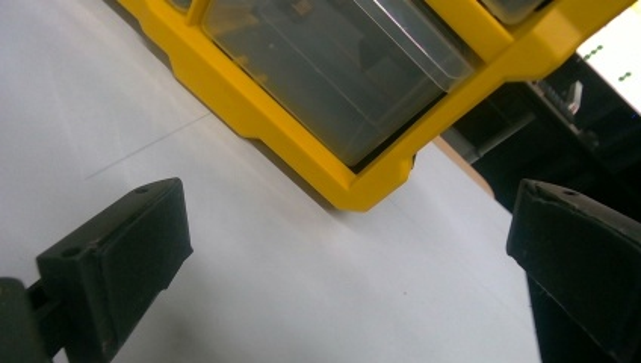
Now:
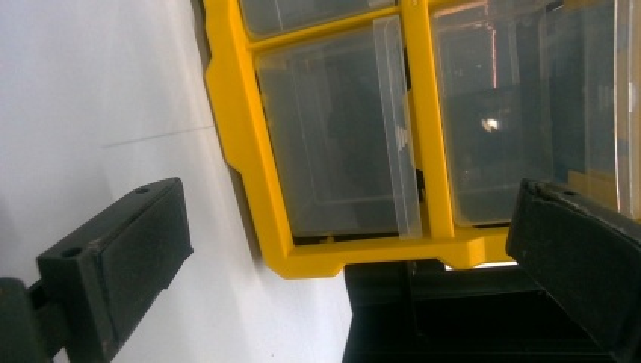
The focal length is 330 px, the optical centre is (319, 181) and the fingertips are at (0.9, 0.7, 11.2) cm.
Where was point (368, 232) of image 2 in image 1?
[417, 112]
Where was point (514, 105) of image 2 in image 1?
out of view
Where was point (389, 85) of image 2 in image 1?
out of view
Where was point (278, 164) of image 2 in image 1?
[293, 112]
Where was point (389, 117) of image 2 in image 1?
out of view
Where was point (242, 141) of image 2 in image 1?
[239, 109]
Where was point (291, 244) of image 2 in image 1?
[350, 175]
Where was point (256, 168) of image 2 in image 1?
[269, 127]
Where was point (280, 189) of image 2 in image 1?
[310, 134]
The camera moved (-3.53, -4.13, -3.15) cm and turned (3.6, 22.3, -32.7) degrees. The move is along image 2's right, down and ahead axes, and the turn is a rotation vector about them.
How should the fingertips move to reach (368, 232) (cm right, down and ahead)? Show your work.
In image 1: (417, 112)
Lens distortion: small
With the camera's turn undone = (417, 112) rotated by (-3.6, -22.3, 32.7) degrees = (307, 161)
Disparity in y = 161 - 232 = -71 px
Pixels from centre = 161 - 181 = -20 px
Depth = (focal length × move down - pixels from centre × move ahead) / disparity = (330 × (-4.13) - (-20) × (-3.15)) / (-71) = (-1362.9 - 63) / (-71) = -1425.9 / (-71) = 20.1 cm
Right of the camera = (x - centre x) × depth / focal length = (368 - 319) × 20.1 / 330 = 3.0 cm
Down from the camera = (y - centre y) × depth / focal length = (232 - 181) × 20.1 / 330 = 3.1 cm
Offset = (right, down, depth) - fingertips = (3.0, 3.1, 20.1) - (0.9, 0.7, 11.2) = (2.1, 2.4, 8.9) cm
Between the fingers? no
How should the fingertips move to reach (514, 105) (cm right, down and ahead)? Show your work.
In image 1: out of view, so can't triangulate
Depth by eye ≈ 16.1 cm
Right of the camera = (x - centre x) × depth / focal length = (514 - 319) × 16.1 / 330 = 9.5 cm
Down from the camera = (y - centre y) × depth / focal length = (105 - 181) × 16.1 / 330 = -3.7 cm
Offset = (right, down, depth) - fingertips = (9.5, -3.7, 16.1) - (0.9, 0.7, 11.2) = (8.6, -4.4, 4.9) cm
Between the fingers? no
